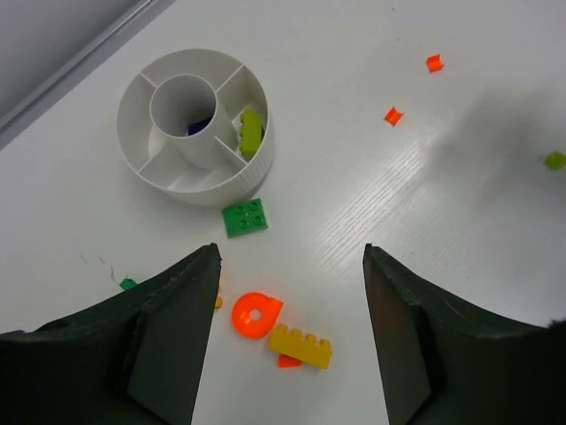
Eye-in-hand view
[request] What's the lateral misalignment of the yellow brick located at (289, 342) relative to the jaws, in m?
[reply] Left by 0.01 m
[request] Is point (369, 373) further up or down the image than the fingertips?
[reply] Down
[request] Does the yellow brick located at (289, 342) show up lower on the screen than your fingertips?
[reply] Yes
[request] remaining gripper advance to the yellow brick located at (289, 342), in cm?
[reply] 6 cm
